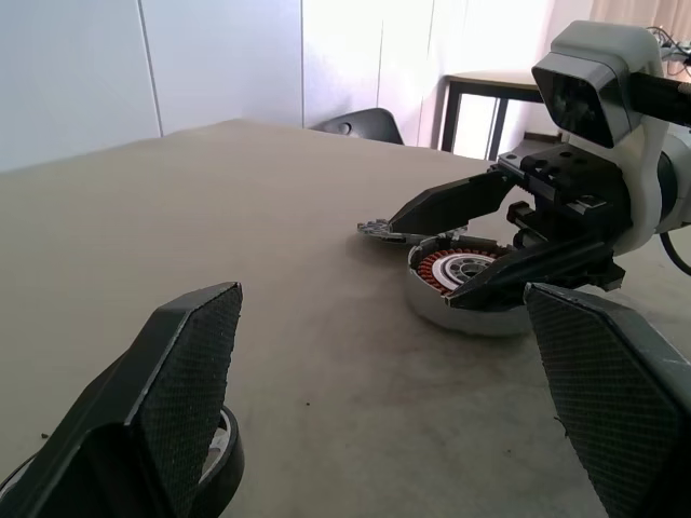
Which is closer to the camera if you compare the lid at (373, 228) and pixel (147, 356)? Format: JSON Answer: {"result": "pixel (147, 356)"}
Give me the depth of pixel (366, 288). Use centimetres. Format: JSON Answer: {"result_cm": 28.6}
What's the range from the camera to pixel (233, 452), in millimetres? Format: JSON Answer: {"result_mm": 142}
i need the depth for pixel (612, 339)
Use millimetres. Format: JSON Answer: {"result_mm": 70}
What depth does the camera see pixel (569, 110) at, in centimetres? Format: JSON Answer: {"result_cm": 19.5}
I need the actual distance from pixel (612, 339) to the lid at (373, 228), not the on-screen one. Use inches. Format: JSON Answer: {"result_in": 10.2}
